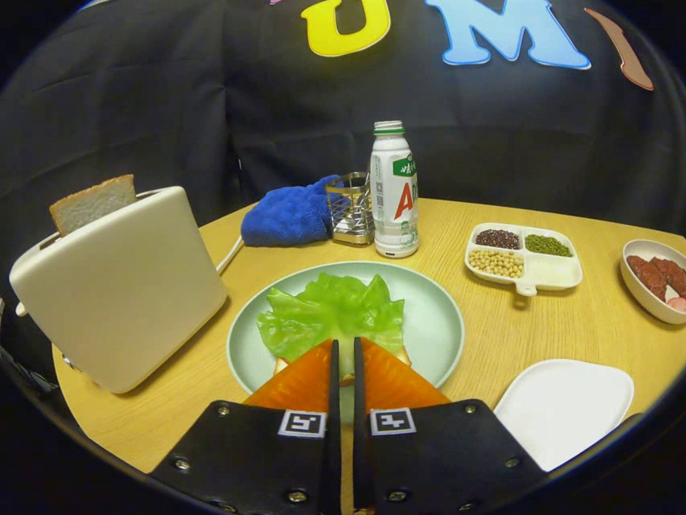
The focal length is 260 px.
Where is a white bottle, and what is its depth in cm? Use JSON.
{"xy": [395, 191], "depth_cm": 32.5}
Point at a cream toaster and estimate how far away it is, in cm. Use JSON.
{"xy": [128, 292], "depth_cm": 16.1}
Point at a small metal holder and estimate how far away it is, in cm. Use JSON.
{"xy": [351, 208], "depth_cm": 40.3}
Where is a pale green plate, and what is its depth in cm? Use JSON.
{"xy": [437, 316], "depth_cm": 22.2}
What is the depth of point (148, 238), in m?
0.182
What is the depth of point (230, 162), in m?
1.009
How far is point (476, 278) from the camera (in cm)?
29.3
